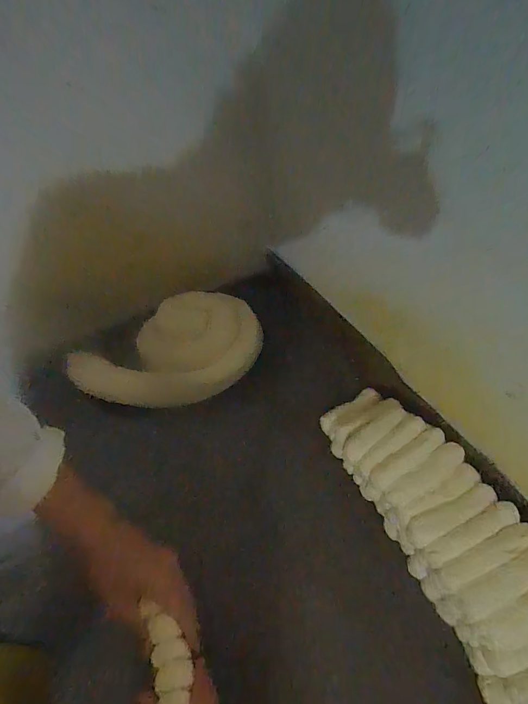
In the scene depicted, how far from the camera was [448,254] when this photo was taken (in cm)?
58.8

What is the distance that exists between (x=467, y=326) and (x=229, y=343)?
0.469m

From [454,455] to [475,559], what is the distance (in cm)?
12.6

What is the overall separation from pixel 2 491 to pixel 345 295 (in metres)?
0.652

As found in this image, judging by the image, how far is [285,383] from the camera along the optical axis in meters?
0.707

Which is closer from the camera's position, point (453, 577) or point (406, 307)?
point (453, 577)

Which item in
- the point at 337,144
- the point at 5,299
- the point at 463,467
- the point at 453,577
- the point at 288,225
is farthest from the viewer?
the point at 5,299

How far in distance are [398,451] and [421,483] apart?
0.048 metres

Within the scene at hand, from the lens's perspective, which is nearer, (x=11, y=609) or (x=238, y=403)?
(x=11, y=609)

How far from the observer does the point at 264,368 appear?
2.329 ft

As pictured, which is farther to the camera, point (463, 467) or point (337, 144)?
point (463, 467)

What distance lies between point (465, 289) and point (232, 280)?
450mm

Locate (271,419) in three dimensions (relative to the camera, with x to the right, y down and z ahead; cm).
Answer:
(1.4, 13.3, 70.4)

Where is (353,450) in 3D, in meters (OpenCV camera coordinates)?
(0.129, 0.141, 0.513)

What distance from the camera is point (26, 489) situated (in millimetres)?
368

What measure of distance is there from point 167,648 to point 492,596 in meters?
0.336

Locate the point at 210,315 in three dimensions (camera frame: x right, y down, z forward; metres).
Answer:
(-0.105, -0.071, 0.698)

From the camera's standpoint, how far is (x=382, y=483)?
0.470m

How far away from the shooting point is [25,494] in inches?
14.63

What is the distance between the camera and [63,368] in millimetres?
658

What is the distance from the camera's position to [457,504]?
43.5cm

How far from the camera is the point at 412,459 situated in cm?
47.6

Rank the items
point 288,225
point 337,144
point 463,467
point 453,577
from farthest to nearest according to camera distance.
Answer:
point 288,225, point 463,467, point 453,577, point 337,144
